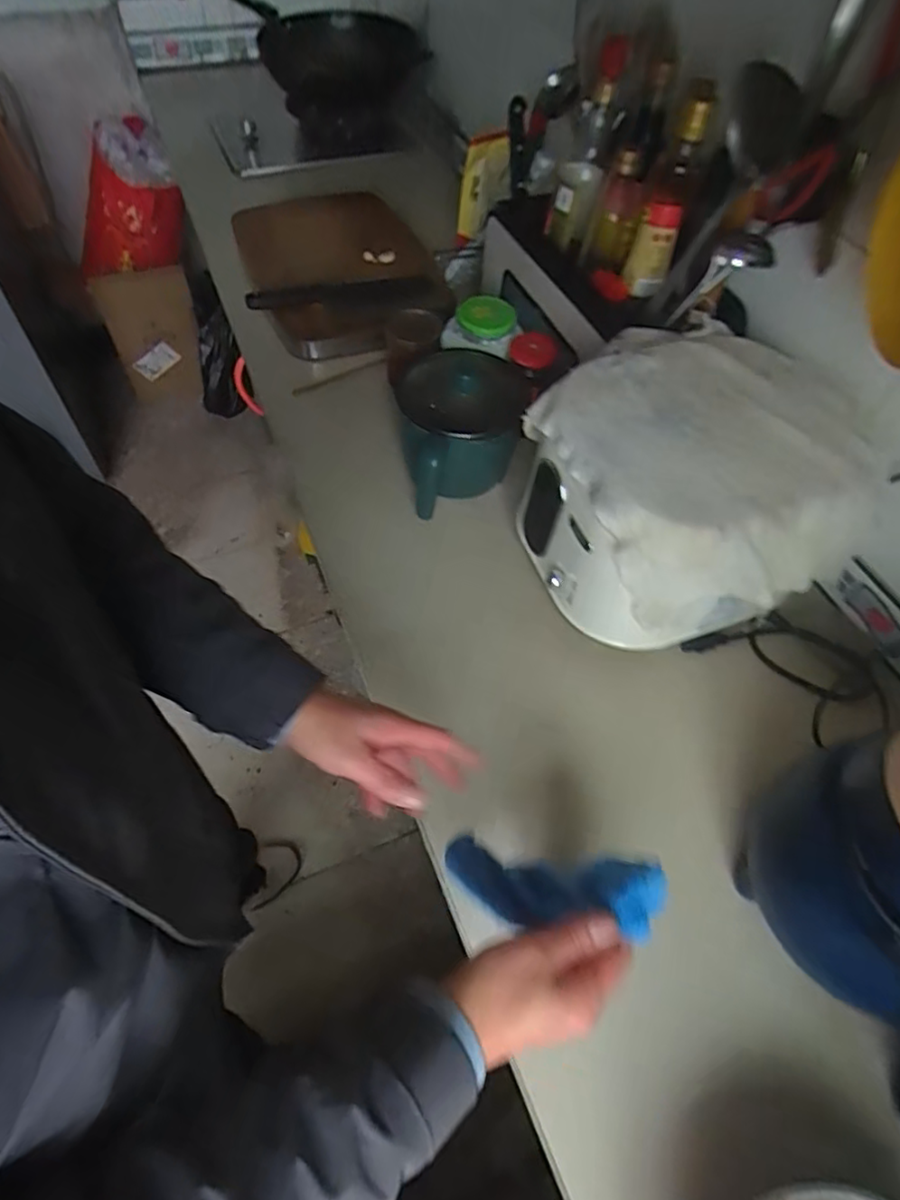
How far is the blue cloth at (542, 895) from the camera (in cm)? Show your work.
Edges: (444, 866), (666, 898)
Real span ≈ 17.0 cm
Span in pixels = sqrt((666 - 444)^2 + (898 - 866)^2) = 224 px
Focal length ≈ 620 px
Distance from the camera = focal length * real span / span in pixels = 620 * 17.0 / 224 = 47.1 cm
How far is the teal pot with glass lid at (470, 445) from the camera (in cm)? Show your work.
Edges: (431, 352), (431, 518)
Real span ≈ 21.0 cm
Span in pixels = 518 - 352 = 166 px
Distance from the camera = focal length * real span / span in pixels = 620 * 21.0 / 166 = 78.4 cm
